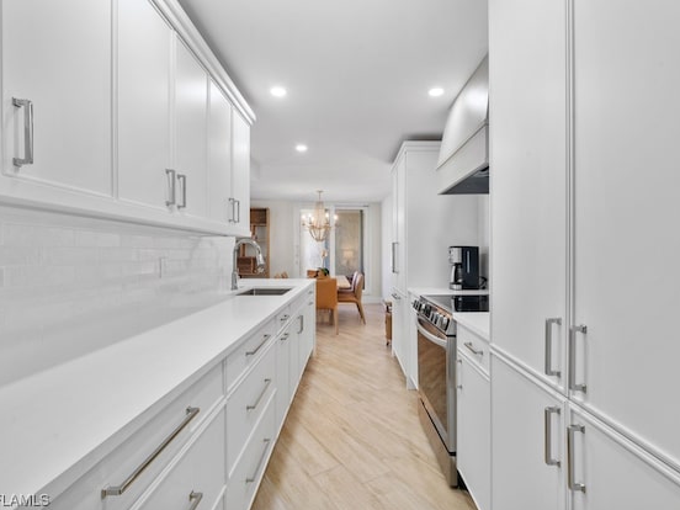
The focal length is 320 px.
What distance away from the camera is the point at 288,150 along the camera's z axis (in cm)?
397

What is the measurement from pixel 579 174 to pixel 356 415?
2268 millimetres

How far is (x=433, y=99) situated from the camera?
8.18 feet

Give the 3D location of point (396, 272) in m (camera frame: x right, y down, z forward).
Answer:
(0.65, 0.20, 3.63)

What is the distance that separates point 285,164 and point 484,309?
3597 mm

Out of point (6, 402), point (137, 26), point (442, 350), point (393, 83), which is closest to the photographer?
point (6, 402)

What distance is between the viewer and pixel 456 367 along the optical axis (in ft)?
5.60

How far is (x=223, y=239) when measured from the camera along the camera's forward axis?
97.5 inches

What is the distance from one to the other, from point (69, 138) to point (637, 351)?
1.45 m

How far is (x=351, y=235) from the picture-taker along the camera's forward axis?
837cm

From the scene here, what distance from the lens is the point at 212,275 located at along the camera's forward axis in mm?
2258

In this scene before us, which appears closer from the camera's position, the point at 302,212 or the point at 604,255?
the point at 604,255

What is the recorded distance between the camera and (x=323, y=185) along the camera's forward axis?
6093 mm

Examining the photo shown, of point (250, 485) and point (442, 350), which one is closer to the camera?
point (250, 485)

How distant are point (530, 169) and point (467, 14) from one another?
1.15m

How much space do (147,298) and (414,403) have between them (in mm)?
2143

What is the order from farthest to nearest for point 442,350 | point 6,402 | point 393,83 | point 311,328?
point 311,328 → point 393,83 → point 442,350 → point 6,402

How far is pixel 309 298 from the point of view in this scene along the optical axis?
3571 mm

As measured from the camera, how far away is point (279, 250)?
8.18 m

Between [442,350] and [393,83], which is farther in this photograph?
[393,83]

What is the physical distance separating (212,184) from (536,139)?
5.30 ft

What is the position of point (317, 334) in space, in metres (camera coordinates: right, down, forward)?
(-0.33, 1.23, 5.00)

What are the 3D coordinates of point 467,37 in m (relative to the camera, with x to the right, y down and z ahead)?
(0.74, -1.25, 1.78)
